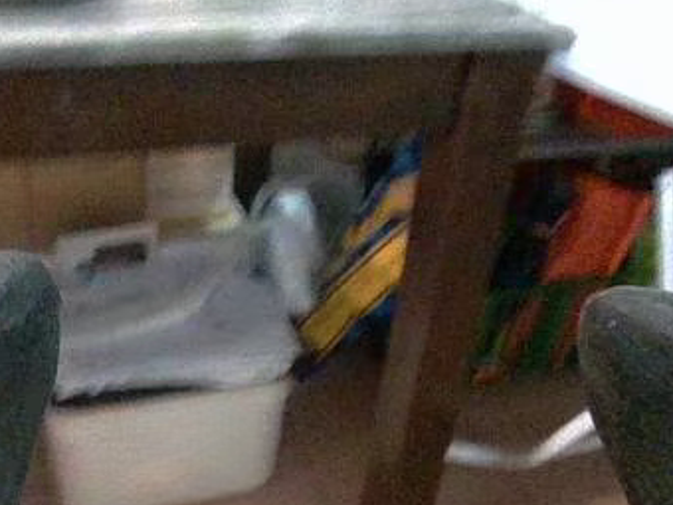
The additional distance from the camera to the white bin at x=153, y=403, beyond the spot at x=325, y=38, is 401 mm.
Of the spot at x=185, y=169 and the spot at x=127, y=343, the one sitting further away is the spot at x=185, y=169.
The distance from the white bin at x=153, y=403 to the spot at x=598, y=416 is 901 mm.
